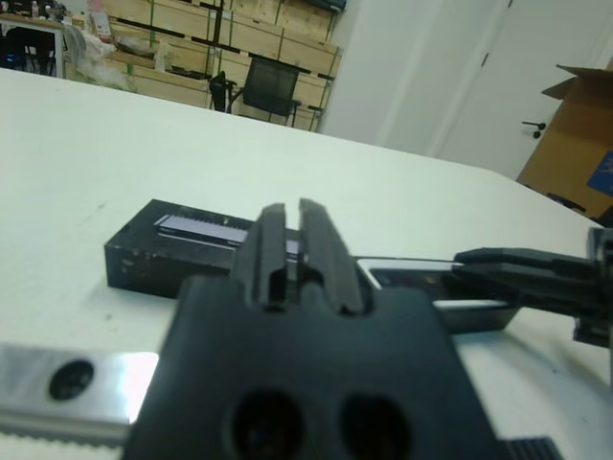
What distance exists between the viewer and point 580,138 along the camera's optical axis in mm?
1515

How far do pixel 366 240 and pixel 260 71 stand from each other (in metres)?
2.227

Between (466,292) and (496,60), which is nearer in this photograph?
(466,292)

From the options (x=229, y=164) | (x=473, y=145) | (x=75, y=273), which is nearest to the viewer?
(x=75, y=273)

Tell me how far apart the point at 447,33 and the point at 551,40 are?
71.9 centimetres

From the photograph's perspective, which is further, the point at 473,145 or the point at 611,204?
the point at 473,145

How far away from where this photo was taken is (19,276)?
128 mm

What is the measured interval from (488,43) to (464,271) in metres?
3.064

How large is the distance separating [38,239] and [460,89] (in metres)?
3.087

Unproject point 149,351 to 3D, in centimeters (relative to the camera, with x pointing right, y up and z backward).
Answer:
(-5.7, -4.9, -11.4)

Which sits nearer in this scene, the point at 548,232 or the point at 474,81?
the point at 548,232

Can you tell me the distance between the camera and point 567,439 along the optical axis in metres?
0.125

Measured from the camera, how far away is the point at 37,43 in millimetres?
2207

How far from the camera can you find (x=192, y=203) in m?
0.232

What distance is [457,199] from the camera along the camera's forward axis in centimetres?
46.4

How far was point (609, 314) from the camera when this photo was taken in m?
0.150

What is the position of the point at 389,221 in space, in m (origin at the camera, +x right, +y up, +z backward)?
(0.109, 0.011, -0.309)

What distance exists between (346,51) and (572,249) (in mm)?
2370

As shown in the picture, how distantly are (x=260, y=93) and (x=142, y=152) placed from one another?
210.6cm

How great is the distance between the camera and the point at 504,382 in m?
0.148

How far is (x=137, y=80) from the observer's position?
2.068 meters

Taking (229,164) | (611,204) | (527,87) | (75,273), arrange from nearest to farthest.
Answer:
(75,273) < (229,164) < (611,204) < (527,87)

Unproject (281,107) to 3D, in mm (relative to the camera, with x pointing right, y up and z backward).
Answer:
(-66, 964, -2199)
